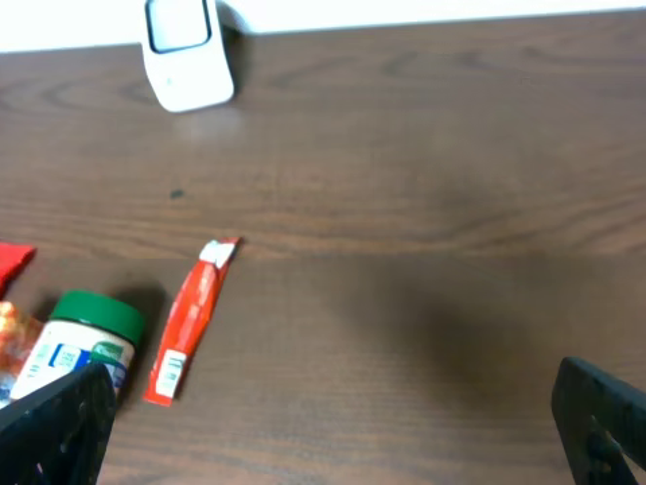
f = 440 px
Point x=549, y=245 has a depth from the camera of 376 millimeters.
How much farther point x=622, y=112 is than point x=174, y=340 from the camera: 90 millimeters.
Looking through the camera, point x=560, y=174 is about 413 millimeters away.
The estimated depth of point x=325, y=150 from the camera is 462 millimeters.
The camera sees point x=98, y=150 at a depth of 502 millimeters.
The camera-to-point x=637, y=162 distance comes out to 411 millimeters.
